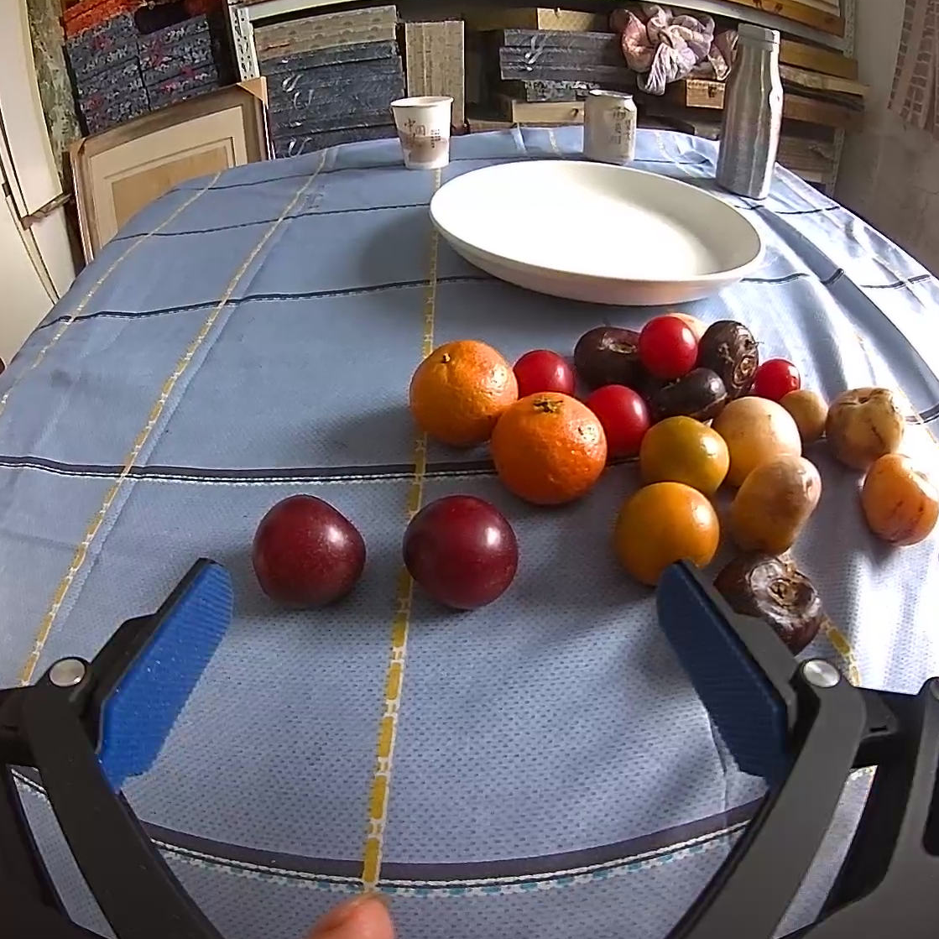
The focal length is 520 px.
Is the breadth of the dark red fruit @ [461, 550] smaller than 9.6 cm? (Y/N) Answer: Y
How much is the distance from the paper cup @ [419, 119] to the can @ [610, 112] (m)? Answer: 0.222 m
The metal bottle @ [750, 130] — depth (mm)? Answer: 431 mm
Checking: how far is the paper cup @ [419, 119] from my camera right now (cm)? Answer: 50.9 cm
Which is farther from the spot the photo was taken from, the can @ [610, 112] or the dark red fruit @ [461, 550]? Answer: The can
